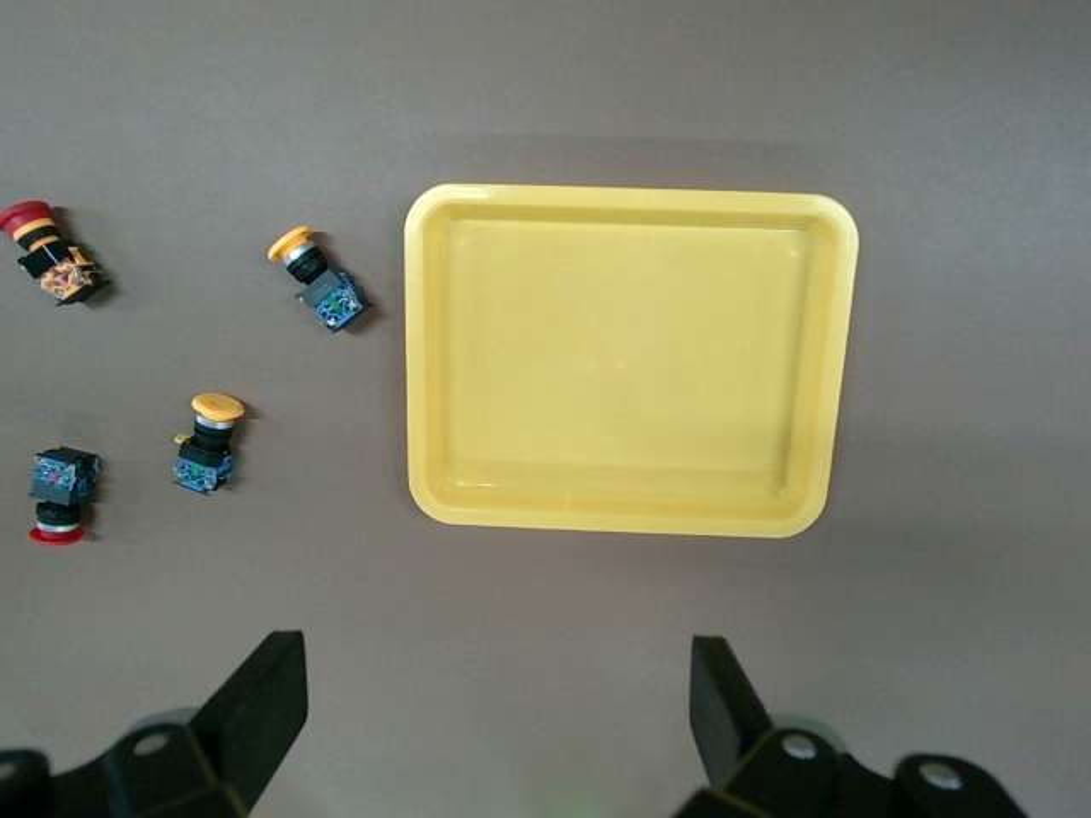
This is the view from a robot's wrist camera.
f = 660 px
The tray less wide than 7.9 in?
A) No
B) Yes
A)
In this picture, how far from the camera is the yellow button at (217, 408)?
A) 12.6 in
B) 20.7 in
B)
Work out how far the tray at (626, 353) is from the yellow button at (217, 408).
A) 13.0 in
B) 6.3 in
A)
